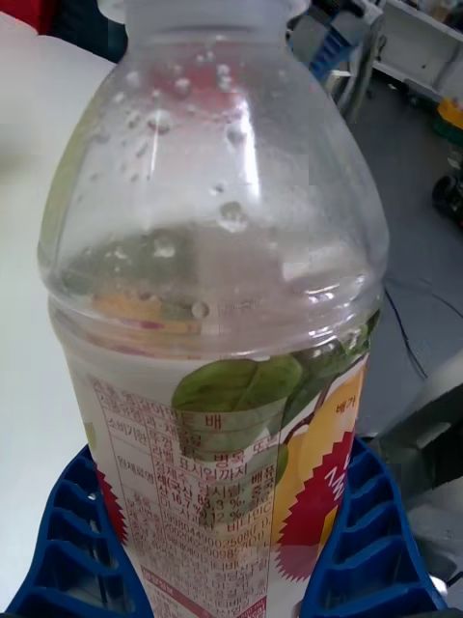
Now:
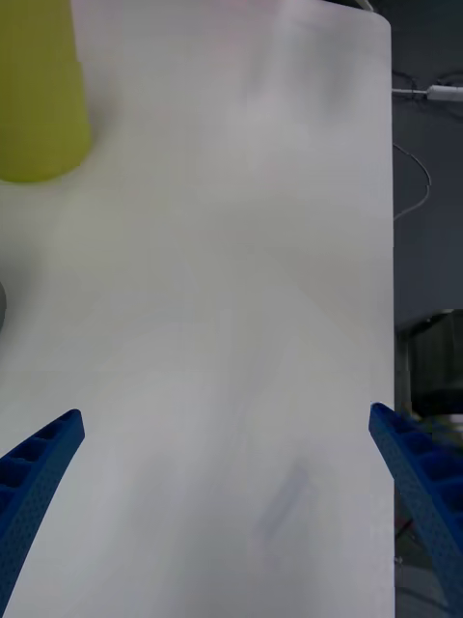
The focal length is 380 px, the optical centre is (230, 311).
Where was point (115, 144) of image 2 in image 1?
[16, 194]
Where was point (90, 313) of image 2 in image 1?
out of view
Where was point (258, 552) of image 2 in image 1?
out of view
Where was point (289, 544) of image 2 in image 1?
out of view
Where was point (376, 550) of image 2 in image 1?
out of view
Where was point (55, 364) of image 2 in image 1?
out of view
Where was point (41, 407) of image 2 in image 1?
out of view
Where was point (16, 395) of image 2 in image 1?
out of view
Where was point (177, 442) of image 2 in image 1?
out of view
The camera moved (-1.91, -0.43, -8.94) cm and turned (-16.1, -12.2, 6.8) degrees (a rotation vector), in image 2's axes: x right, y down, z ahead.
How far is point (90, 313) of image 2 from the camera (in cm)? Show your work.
Same point in image 1: out of view, so can't triangulate
Estimated depth ≈ 42.1 cm
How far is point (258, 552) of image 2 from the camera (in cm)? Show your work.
Same point in image 1: out of view, so can't triangulate
Estimated depth ≈ 34.0 cm
